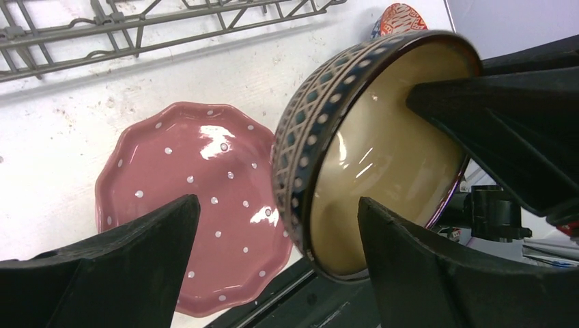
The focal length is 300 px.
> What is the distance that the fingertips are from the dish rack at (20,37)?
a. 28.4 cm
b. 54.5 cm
a.
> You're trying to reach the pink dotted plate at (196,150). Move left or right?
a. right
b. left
b.
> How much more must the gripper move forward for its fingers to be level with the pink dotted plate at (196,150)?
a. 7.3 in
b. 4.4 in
b.
